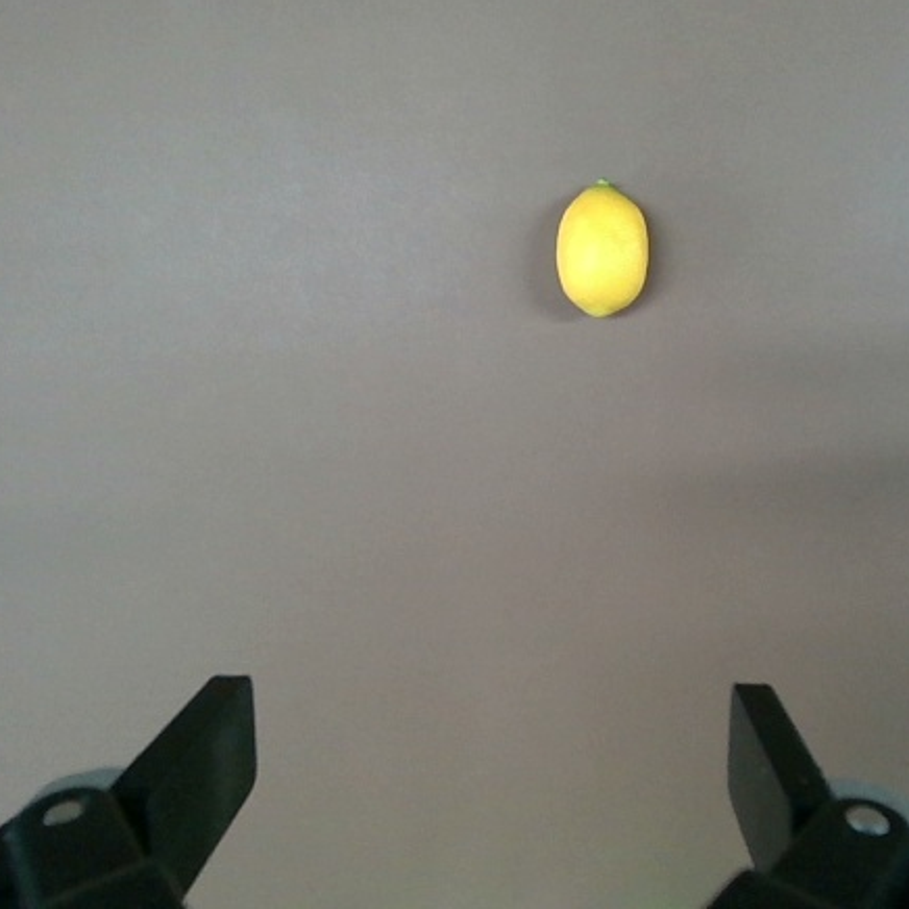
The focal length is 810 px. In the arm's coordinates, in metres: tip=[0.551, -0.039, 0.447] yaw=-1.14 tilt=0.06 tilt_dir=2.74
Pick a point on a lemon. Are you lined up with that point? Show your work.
Lemon: at (601, 236)
Spot straight below the gripper: (556, 424)
Offset right in the image ~ 0.033 m
Offset up in the image ~ 0.132 m
Image right, in the arm's axes = (cos(yaw), sin(yaw)) = (cos(-1.14), sin(-1.14)) = (0.418, -0.909)
Image up, in the arm's axes = (-sin(yaw), cos(yaw)) = (0.909, 0.418)
Move = offset right * image right + offset up * image up = 0.033 * (0.418, -0.909) + 0.132 * (0.909, 0.418) = (0.134, 0.025) m
Goal = tip + move = (0.551, -0.039) + (0.134, 0.025) = (0.685, -0.014) m
Distance to move = sqrt(0.134**2 + 0.025**2) = 0.136 m
Lined up (within 0.02 m)? 0.136 >= 0.02, so no
